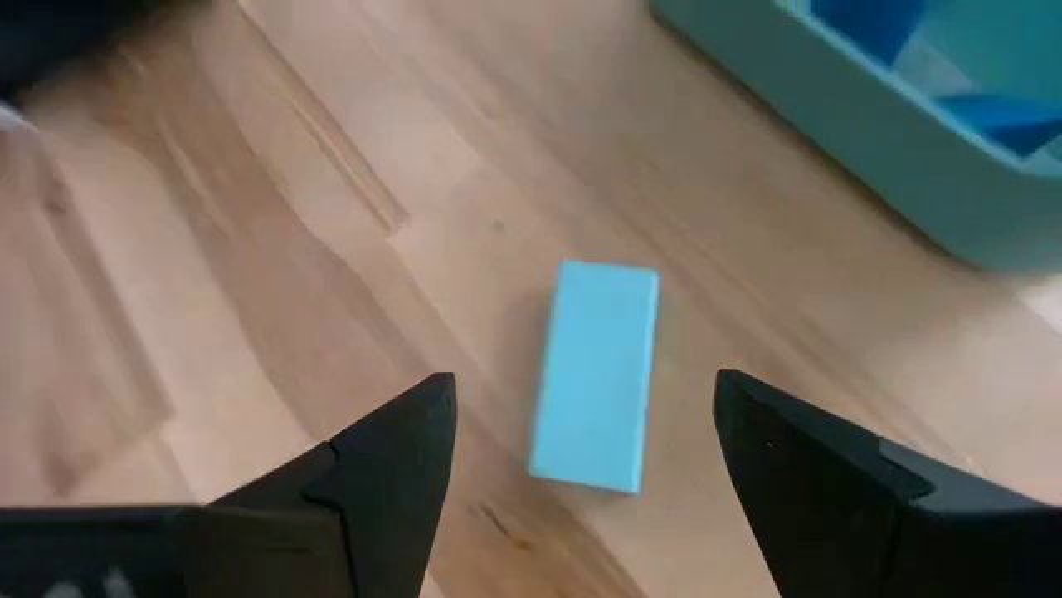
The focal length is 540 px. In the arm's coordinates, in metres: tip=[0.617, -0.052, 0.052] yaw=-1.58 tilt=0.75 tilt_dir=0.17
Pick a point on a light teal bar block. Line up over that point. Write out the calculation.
Light teal bar block: at (593, 374)
Spot straight below the gripper: (604, 420)
Offset right in the picture ~ -0.003 m
Offset up in the picture ~ 0.012 m
Picture right, in the arm's axes = (cos(yaw), sin(yaw)) = (cos(-1.58), sin(-1.58)) = (-0.009, -1.000)
Picture up, in the arm's axes = (-sin(yaw), cos(yaw)) = (1.000, -0.009)
Move = offset right * picture right + offset up * picture up = -0.003 * (-0.009, -1.000) + 0.012 * (1.000, -0.009) = (0.012, 0.003) m
New position = tip + move = (0.617, -0.052) + (0.012, 0.003) = (0.629, -0.049) m
Length of the move = sqrt(0.012**2 + 0.003**2) = 0.012 m
Lined up before the move (within 0.02 m)? 0.012 < 0.02, so yes
